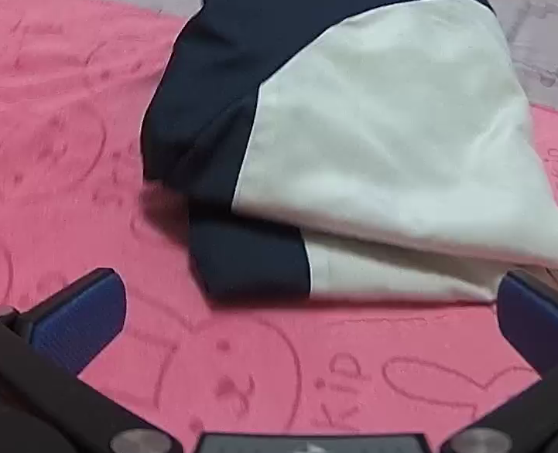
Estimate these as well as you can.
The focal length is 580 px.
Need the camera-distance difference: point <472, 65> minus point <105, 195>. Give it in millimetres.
approx. 55 millimetres
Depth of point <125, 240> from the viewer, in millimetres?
approx. 277 millimetres
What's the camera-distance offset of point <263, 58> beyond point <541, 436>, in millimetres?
approx. 223 millimetres
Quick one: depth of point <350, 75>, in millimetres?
approx. 306 millimetres
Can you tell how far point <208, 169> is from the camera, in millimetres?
approx. 263 millimetres
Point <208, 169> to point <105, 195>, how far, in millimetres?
approx. 68 millimetres
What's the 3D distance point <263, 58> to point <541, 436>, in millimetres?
approx. 253 millimetres
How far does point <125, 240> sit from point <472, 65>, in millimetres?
approx. 240 millimetres
